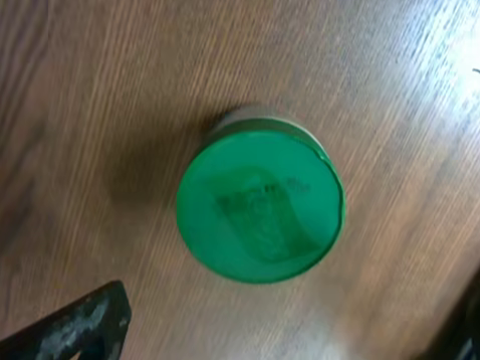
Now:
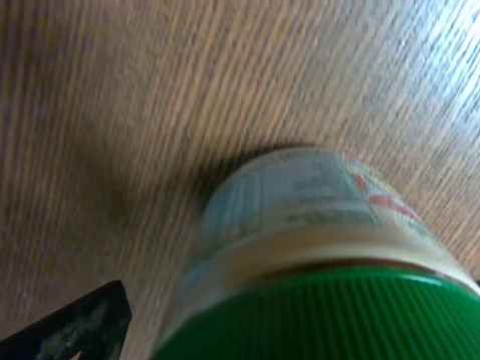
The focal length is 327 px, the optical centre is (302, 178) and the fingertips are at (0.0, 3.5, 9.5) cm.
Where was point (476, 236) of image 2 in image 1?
[363, 161]
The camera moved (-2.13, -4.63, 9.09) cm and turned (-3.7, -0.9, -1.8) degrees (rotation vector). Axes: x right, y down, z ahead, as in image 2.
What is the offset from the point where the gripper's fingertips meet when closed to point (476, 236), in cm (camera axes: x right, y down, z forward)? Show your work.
Match in image 1: (363, 161)
Lens distortion: small
With the camera's turn undone = (363, 161) rotated by (3.7, 0.9, 1.8) degrees = (370, 142)
Parallax in x = 370 - 476 = -106 px
Pixels from centre = 370 - 302 = 68 px
Depth = (focal length × move right - pixels from centre × move ahead) / parallax = (327 × (-2.13) - 68 × 9.09) / (-106) = (-696.51 - 618.12) / (-106) = -1314.63 / (-106) = 12.4 cm
Right of the camera = (x - centre x) × depth / focal length = (476 - 302) × 12.4 / 327 = 6.6 cm
Down from the camera = (y - centre y) × depth / focal length = (236 - 178) × 12.4 / 327 = 2.2 cm
Offset = (right, down, depth) - fingertips = (6.6, 2.2, 12.4) - (0.0, 3.5, 9.5) = (6.6, -1.3, 2.9) cm
Would closing now pinch that exact spot? no
